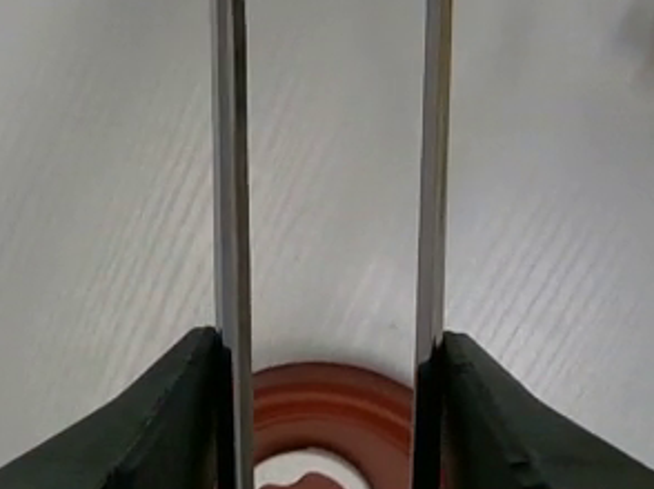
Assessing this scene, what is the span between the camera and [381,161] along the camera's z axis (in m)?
0.274

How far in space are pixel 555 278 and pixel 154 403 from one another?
191mm

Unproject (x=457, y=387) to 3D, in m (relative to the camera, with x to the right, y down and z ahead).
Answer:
(0.020, 0.021, 0.129)

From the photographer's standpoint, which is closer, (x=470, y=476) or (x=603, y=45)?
(x=470, y=476)

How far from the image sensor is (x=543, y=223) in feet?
0.893

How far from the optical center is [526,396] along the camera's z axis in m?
0.113

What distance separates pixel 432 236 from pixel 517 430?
0.584 ft

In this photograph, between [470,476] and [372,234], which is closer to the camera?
[470,476]

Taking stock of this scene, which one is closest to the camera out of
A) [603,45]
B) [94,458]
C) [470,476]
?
[94,458]

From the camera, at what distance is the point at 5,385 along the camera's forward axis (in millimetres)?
298

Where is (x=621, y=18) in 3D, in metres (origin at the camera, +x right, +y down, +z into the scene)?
(0.089, -0.068, 0.260)

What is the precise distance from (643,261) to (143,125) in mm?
165

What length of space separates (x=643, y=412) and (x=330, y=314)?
0.107 m

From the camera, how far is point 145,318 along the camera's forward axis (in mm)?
290

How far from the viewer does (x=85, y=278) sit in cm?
28.9

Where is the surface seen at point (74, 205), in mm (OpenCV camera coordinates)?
(-83, -13, 286)

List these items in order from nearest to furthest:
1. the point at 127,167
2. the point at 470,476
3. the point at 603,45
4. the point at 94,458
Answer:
the point at 94,458
the point at 470,476
the point at 603,45
the point at 127,167

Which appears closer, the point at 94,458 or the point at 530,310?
the point at 94,458

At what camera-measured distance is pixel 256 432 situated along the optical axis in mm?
278

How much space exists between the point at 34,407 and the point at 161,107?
0.112 metres

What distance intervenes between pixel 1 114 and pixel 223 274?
0.292 feet

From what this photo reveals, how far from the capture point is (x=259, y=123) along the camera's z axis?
10.85 inches

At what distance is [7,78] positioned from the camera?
281mm
